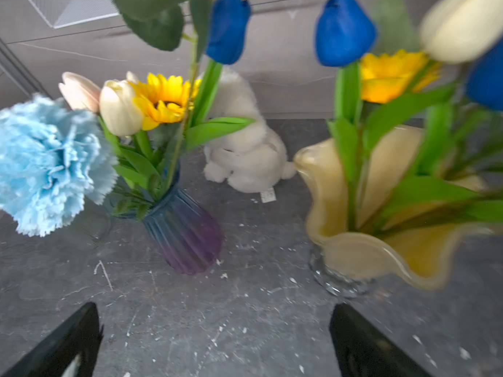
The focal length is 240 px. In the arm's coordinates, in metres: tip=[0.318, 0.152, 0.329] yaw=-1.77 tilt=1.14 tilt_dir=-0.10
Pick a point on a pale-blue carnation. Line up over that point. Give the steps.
Pale-blue carnation: pixel (43, 163)
Spot straight below the gripper: (268, 360)
Offset right in the image ≈ -0.083 m
Offset up in the image ≈ 0.059 m
Image right, in the arm's axes = (cos(yaw), sin(yaw)) = (cos(-1.77), sin(-1.77)) = (-0.198, -0.980)
Image up, in the arm's axes = (-sin(yaw), cos(yaw)) = (0.980, -0.198)
Move = offset right × image right + offset up × image up = -0.083 × (-0.198, -0.980) + 0.059 × (0.980, -0.198) = (0.074, 0.070) m
Goal = tip + move = (0.318, 0.152) + (0.074, 0.070) = (0.392, 0.222) m
Length of the move = √(0.074² + 0.070²) = 0.102 m
Lined up to begin with (within 0.02 m)? 0.102 ≥ 0.02, so no
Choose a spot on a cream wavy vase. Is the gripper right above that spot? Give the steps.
Cream wavy vase: pixel (375, 254)
Spot straight below the gripper: (268, 360)
Offset right in the image ≈ 0.101 m
Offset up in the image ≈ 0.053 m
Image right, in the arm's axes = (cos(yaw), sin(yaw)) = (cos(-1.77), sin(-1.77)) = (-0.198, -0.980)
Image up, in the arm's axes = (-sin(yaw), cos(yaw)) = (0.980, -0.198)
Move = offset right × image right + offset up × image up = 0.101 × (-0.198, -0.980) + 0.053 × (0.980, -0.198) = (0.032, -0.109) m
Goal = tip + move = (0.318, 0.152) + (0.032, -0.109) = (0.350, 0.043) m
Length of the move = √(0.032² + (-0.109)²) = 0.114 m
Lined up (within 0.02 m)? 0.114 ≥ 0.02, so no
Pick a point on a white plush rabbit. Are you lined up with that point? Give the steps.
White plush rabbit: pixel (242, 151)
Spot straight below the gripper: (268, 360)
Offset right in the image ≈ -0.003 m
Offset up in the image ≈ 0.223 m
Image right, in the arm's axes = (cos(yaw), sin(yaw)) = (cos(-1.77), sin(-1.77)) = (-0.198, -0.980)
Image up, in the arm's axes = (-sin(yaw), cos(yaw)) = (0.980, -0.198)
Move = offset right × image right + offset up × image up = -0.003 × (-0.198, -0.980) + 0.223 × (0.980, -0.198) = (0.219, -0.041) m
Goal = tip + move = (0.318, 0.152) + (0.219, -0.041) = (0.537, 0.111) m
Length of the move = √(0.219² + (-0.041)²) = 0.223 m
Lined up (within 0.02 m)? 0.223 ≥ 0.02, so no
